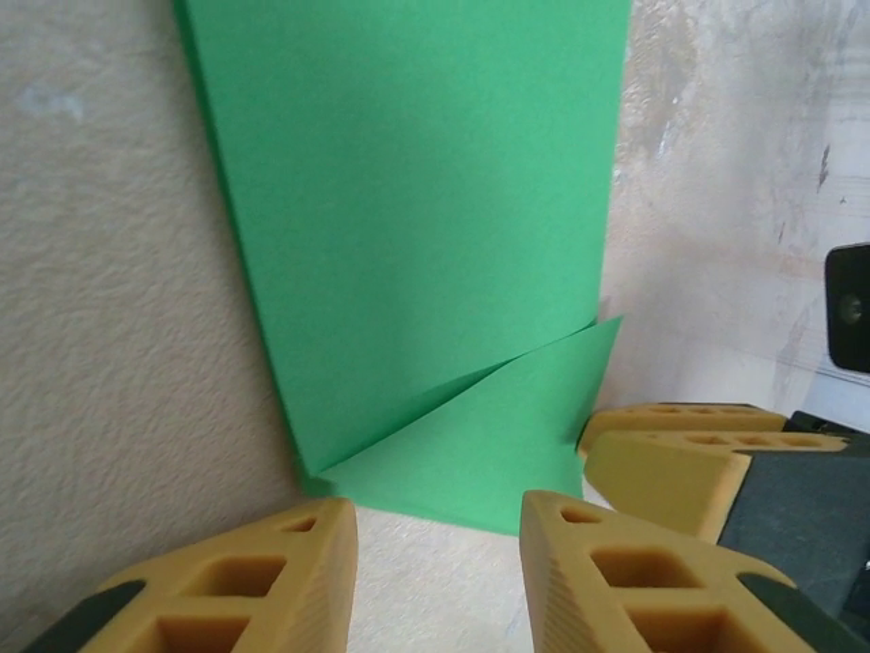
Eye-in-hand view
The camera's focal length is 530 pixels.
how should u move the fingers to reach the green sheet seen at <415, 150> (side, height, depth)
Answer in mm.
left by 3, up by 59, forward by 25
